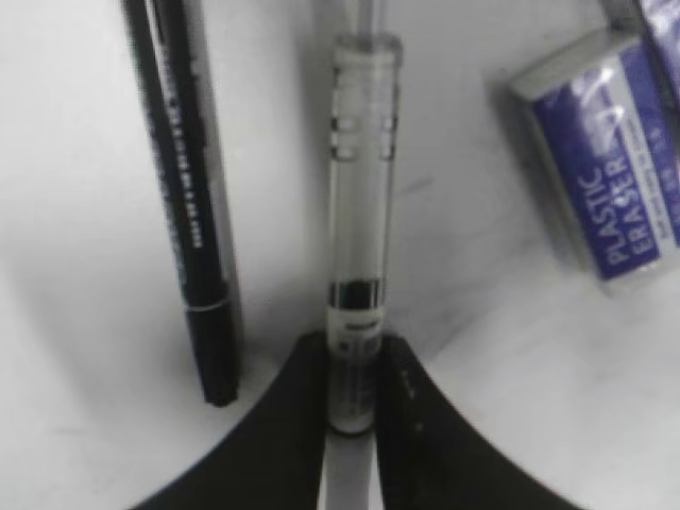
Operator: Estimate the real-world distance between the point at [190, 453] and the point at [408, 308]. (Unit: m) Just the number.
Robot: 0.066
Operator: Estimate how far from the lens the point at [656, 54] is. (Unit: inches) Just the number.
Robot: 3.4
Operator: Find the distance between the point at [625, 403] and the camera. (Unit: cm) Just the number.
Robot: 13.9
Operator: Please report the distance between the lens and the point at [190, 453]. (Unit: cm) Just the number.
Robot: 13.2
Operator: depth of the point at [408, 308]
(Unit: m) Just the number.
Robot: 0.118
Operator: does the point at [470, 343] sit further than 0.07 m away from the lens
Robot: Yes.
